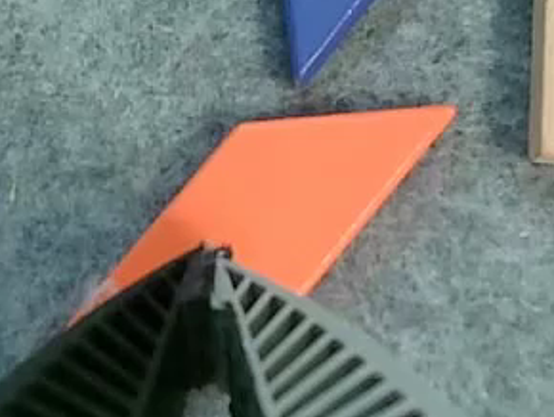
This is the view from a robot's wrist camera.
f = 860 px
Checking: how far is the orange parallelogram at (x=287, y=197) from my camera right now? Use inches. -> Somewhere near 5.2 inches.
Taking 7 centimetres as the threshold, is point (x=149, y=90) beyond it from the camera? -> Yep
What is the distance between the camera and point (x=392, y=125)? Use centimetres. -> Roughly 13.2 centimetres.
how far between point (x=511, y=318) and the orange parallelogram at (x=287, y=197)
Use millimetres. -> Around 39 millimetres.
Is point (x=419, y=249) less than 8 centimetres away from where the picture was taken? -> Nope
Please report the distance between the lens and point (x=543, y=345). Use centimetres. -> Approximately 13.5 centimetres.
